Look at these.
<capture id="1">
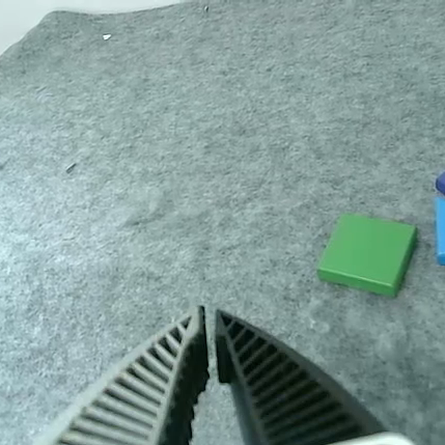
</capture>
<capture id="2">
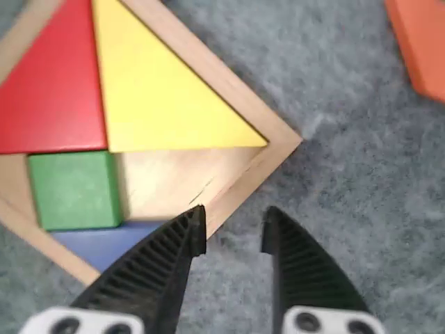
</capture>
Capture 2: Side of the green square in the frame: left.
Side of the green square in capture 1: right.
